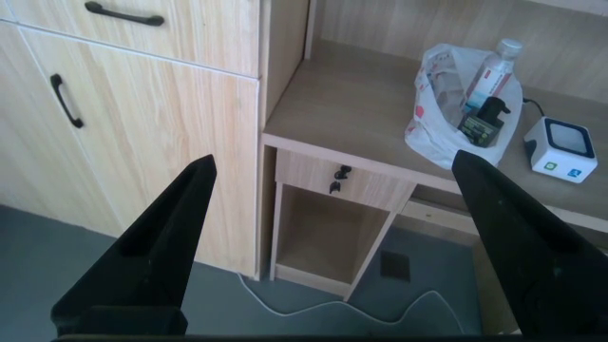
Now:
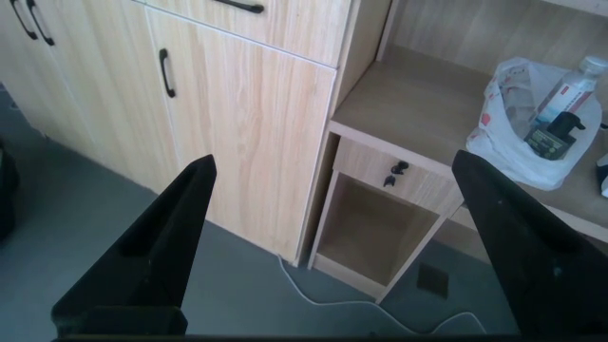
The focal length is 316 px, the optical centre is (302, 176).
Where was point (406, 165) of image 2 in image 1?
[348, 169]
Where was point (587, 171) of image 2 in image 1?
[516, 148]
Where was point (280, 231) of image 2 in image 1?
[234, 249]
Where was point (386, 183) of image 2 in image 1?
[332, 190]
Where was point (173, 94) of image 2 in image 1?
[80, 124]
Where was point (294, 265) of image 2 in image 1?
[256, 279]
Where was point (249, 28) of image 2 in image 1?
[151, 43]
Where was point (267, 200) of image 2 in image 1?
[213, 222]
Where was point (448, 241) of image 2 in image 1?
[402, 225]
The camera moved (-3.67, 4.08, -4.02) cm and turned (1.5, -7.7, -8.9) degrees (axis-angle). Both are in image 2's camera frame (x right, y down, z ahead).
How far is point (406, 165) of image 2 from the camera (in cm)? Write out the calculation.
In image 1: (348, 169)
Lens distortion: small
Corrected for the turn = (348, 169) rotated by (-1.5, 7.7, 8.9) degrees = (392, 188)
Disparity in y = 188 − 165 = 23 px
Pixels from centre = 188 − 176 = 12 px
Depth = (focal length × move down − pixels from centre × move ahead) ÷ disparity = (316 × 4.08 − 12 × (-4.02)) ÷ 23 = (1289.28 − (-48.24)) ÷ 23 = 1337.52 ÷ 23 = 58.2 cm
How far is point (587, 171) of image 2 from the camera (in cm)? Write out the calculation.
In image 1: (516, 148)
Lens distortion: small
Corrected for the turn = (516, 148) rotated by (-1.5, 7.7, 8.9) degrees = (586, 194)
Disparity in y = 194 − 171 = 23 px
Pixels from centre = 194 − 176 = 18 px
Depth = (focal length × move down − pixels from centre × move ahead) ÷ disparity = (316 × 4.08 − 18 × (-4.02)) ÷ 23 = (1289.28 − (-72.36)) ÷ 23 = 1361.64 ÷ 23 = 59.2 cm
